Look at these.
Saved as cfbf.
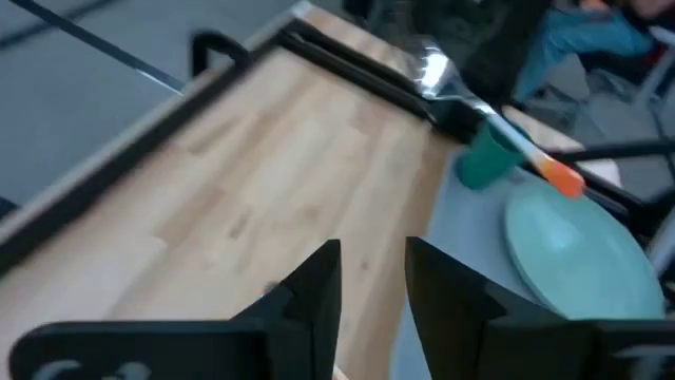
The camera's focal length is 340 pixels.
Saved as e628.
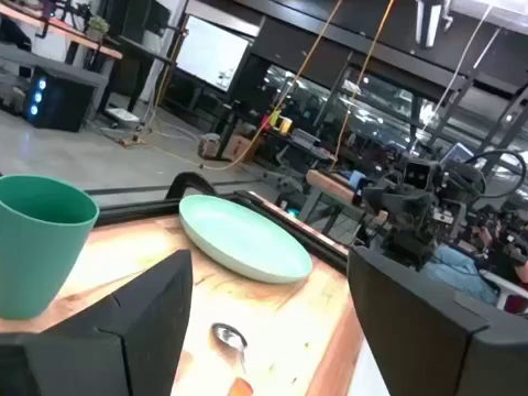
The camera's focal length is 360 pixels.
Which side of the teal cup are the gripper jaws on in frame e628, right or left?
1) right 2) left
1) right
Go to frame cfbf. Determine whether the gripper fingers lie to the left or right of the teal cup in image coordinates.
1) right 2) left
2) left
